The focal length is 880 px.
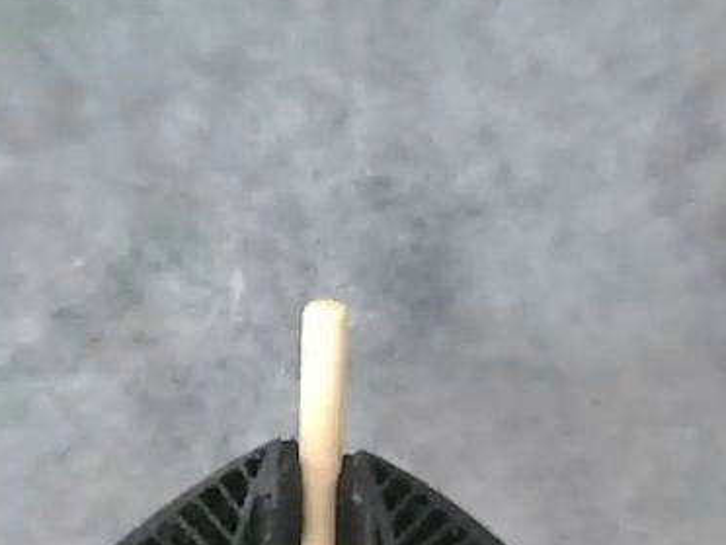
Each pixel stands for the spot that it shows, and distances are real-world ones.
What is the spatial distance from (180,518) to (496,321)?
0.192 feet

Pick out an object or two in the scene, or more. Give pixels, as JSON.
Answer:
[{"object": "wooden chopstick", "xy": [322, 389]}]

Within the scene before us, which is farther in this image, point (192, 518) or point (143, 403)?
point (143, 403)

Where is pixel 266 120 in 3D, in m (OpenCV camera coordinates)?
(-0.014, -0.021, 0.126)

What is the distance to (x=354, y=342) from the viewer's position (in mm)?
140

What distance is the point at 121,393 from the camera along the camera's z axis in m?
0.141

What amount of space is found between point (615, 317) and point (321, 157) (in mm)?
53

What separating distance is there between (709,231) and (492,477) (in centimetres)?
5.3

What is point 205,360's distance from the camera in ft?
0.458

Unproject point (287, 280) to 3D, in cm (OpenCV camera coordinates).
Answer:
(-1.1, 0.1, 13.5)

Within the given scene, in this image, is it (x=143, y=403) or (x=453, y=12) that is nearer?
(x=453, y=12)

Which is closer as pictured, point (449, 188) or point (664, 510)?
point (449, 188)

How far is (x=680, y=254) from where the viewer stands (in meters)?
0.137

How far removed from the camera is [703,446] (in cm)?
15.0

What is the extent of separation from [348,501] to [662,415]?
0.200 ft

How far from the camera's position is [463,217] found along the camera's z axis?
5.23 inches

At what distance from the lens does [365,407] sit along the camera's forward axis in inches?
5.67

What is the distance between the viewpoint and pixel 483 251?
0.135 m
